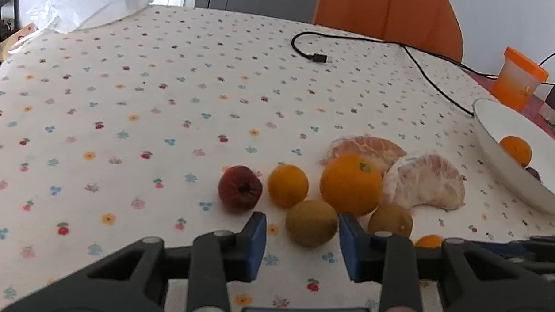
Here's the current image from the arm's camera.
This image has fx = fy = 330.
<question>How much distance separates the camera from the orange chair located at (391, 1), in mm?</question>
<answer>Around 814 mm.</answer>
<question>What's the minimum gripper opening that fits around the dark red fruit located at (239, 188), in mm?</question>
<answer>Around 24 mm.</answer>
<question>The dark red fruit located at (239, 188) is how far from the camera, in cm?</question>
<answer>Around 17.2 cm.</answer>
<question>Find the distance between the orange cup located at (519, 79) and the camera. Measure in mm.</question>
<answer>Around 516 mm.</answer>
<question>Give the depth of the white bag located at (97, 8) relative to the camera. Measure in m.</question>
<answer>Around 0.292 m.</answer>
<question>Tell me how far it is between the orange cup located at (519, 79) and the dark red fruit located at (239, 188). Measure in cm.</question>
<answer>Around 57.4 cm.</answer>
